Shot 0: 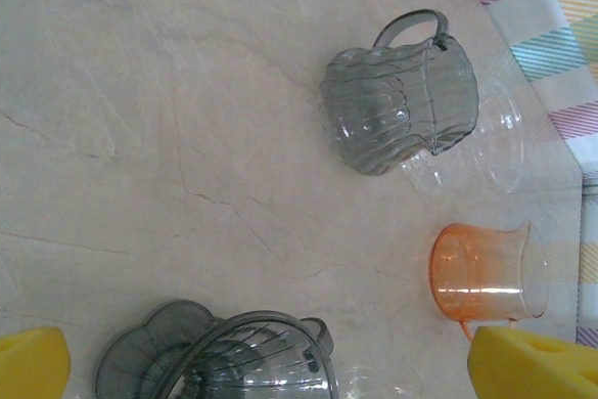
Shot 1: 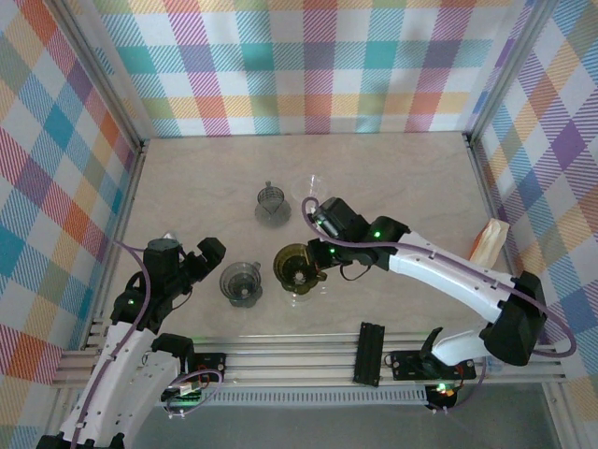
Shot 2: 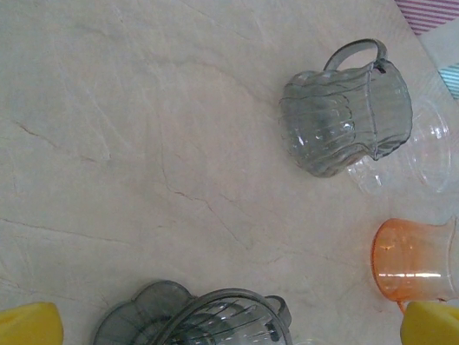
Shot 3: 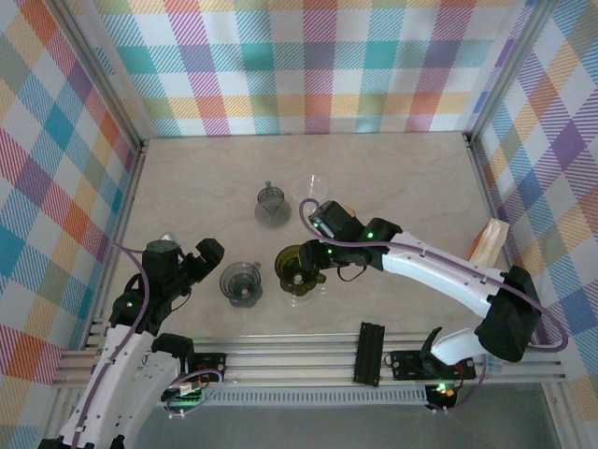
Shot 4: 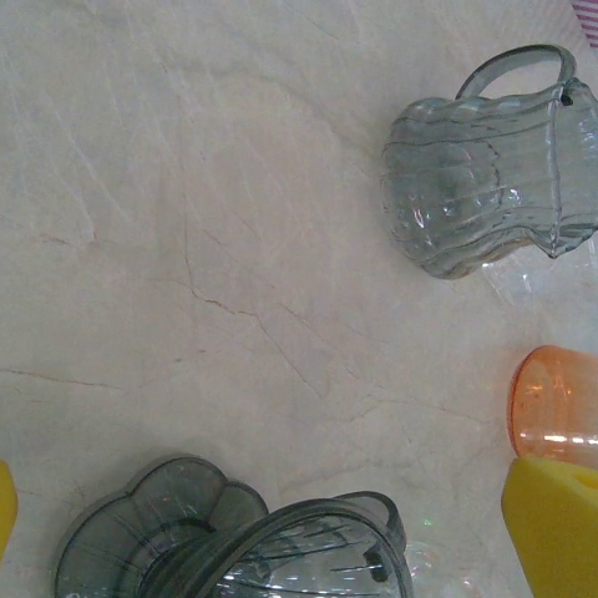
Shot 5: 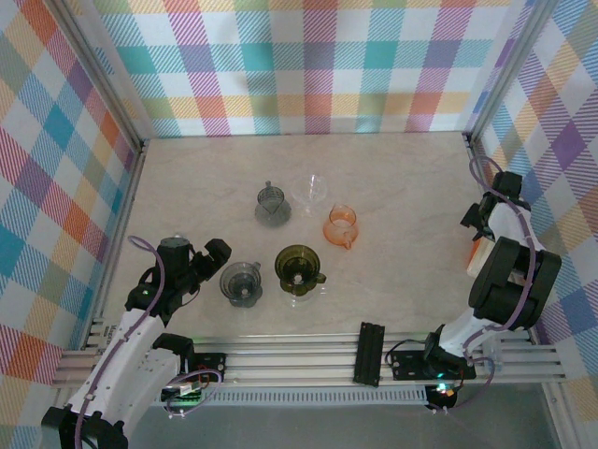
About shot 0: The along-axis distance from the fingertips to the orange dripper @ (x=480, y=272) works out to 241 mm.
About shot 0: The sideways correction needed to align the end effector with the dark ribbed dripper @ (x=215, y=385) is 29 mm to the left.
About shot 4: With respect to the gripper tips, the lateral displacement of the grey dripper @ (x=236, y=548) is 5 mm to the left.
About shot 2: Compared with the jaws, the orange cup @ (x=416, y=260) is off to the right.
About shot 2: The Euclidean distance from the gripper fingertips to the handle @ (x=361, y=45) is 331 mm.
